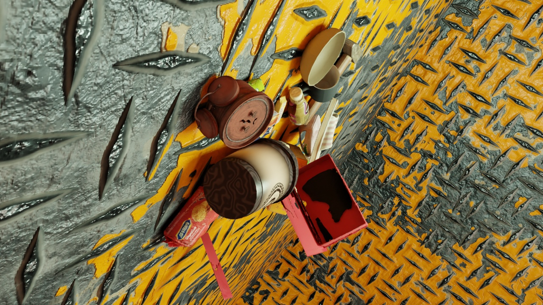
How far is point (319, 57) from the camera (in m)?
0.937
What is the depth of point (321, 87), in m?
1.042
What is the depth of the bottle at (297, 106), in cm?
106.8
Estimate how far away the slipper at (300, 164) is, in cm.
143.9
